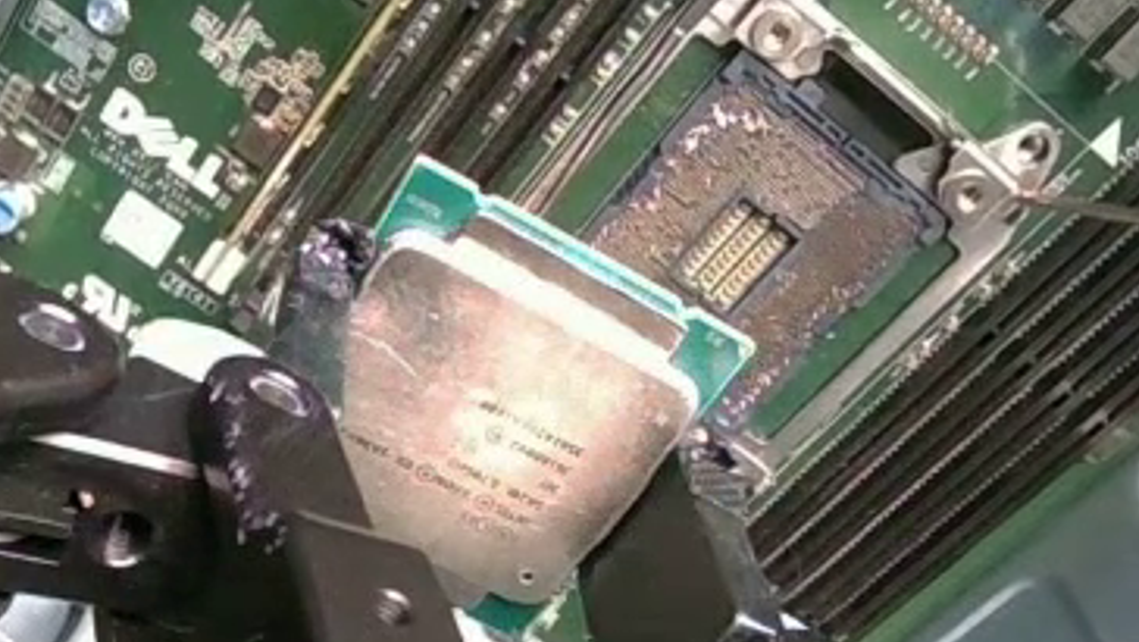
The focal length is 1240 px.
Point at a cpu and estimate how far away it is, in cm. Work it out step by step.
Position in the image: (492, 443)
Opposite edges: (348, 318), (641, 494)
Apparent span = √((641 − 348)² + (494 − 318)²) = 342 px
Physical span ≈ 4.0 cm
Depth = focal length × physical span / apparent span = 1240 × 4.0 / 342 = 14.5 cm
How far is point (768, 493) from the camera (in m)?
0.261
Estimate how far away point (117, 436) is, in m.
0.110
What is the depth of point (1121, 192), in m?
0.223
